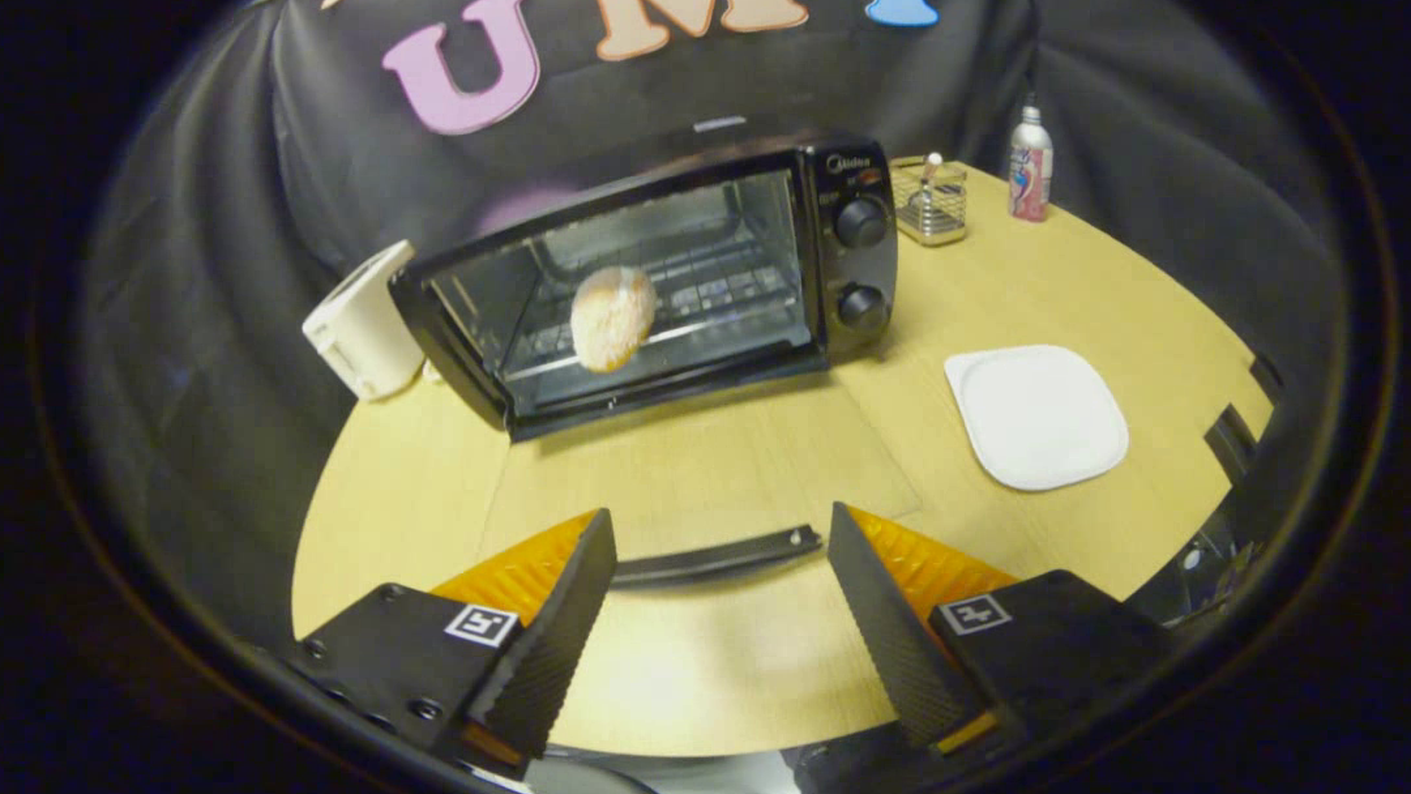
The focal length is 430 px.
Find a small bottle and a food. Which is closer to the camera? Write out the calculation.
Small bottle: pixel (1030, 141), depth ≈ 41.5 cm
Food: pixel (612, 311), depth ≈ 26.7 cm
Comparison: 26.7 < 41.5
Closer: food
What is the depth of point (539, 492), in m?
0.287
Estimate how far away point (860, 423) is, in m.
0.294
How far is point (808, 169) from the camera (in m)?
0.226
